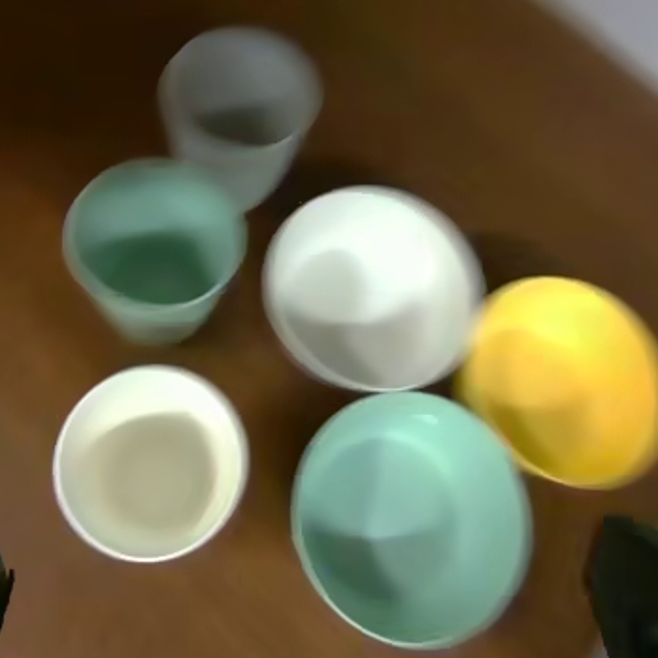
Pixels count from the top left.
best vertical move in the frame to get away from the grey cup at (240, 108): down
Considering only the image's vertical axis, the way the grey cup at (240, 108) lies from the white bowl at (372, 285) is up.
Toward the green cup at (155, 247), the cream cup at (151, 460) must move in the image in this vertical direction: up.
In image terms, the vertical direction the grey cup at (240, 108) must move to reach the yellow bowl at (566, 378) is down.
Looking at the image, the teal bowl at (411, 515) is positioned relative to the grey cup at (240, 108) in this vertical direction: down.
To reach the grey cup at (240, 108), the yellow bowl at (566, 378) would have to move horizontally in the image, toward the left.
